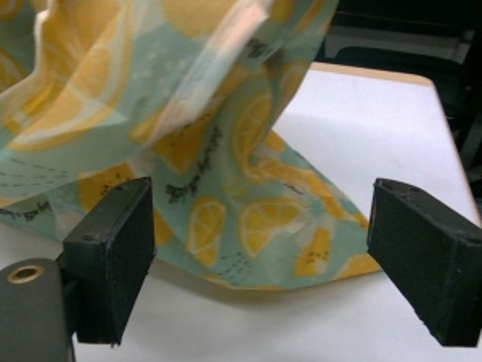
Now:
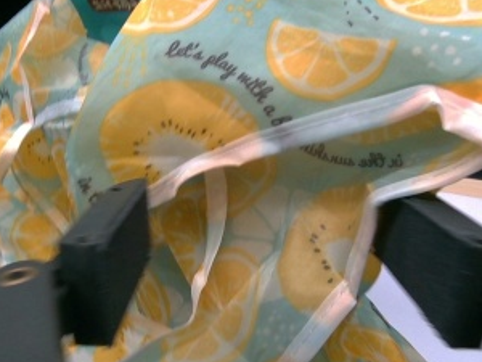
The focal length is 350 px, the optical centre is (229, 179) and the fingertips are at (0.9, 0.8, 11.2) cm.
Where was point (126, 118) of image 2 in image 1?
out of view
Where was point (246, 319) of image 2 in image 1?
[116, 63]
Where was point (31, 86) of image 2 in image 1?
out of view
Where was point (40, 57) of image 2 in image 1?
out of view
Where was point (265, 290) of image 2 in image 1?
[141, 19]
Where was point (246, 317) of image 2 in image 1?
[116, 61]
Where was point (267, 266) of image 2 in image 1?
out of view
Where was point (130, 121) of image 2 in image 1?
out of view
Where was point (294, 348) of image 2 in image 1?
[186, 90]
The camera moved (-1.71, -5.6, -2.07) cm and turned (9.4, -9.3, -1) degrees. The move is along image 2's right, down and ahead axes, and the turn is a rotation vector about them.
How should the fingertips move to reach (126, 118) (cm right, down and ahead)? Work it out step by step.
In image 1: out of view, so can't triangulate
Depth by eye ≈ 9.7 cm
Right of the camera = (x − centre x) × depth ÷ focal length = (126 − 229) × 9.7 ÷ 350 = -2.9 cm
Down from the camera = (y − centre y) × depth ÷ focal length = (118 − 179) × 9.7 ÷ 350 = -1.7 cm
Offset = (right, down, depth) − fingertips = (-2.9, -1.7, 9.7) − (0.9, 0.8, 11.2) = (-3.8, -2.5, -1.5) cm
Between the fingers? no
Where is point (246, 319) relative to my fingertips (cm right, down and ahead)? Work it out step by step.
In image 1: (116, 63)
Lens distortion: small
With the camera's turn undone = (116, 63) rotated by (-9.4, 9.3, 1) degrees = (181, 126)
Disparity in y = 126 − 319 = -193 px
Pixels from centre = 126 − 179 = -53 px
Depth = (focal length × move down − pixels from centre × move ahead) ÷ disparity = (350 × (-5.6) − (-53) × (-2.07)) ÷ (-193) = (-1960 − 109.71) ÷ (-193) = -2069.71 ÷ (-193) = 10.7 cm
Right of the camera = (x − centre x) × depth ÷ focal length = (246 − 229) × 10.7 ÷ 350 = 0.5 cm
Down from the camera = (y − centre y) × depth ÷ focal length = (319 − 179) × 10.7 ÷ 350 = 4.3 cm
Offset = (right, down, depth) − fingertips = (0.5, 4.3, 10.7) − (0.9, 0.8, 11.2) = (-0.4, 3.5, -0.5) cm
Between the fingers? no
